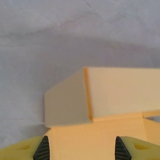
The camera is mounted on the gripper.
The distance from the camera to the paper box near <140, 85> is 180mm.
Of point <96, 114> and point <25, 105>, the one nearer the lens is point <96, 114>.
Between point <13, 11> and point <112, 107>, the more distant from the lens is point <13, 11>.
